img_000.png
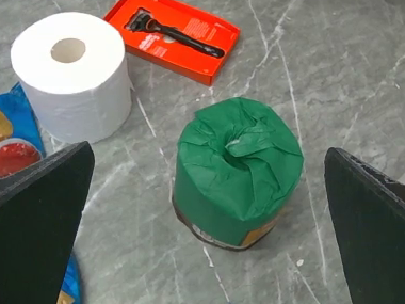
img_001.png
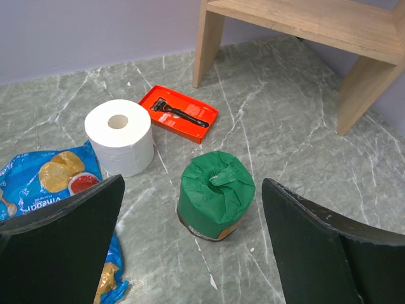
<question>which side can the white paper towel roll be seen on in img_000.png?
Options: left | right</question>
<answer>left</answer>
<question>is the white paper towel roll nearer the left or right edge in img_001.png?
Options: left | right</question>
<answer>left</answer>
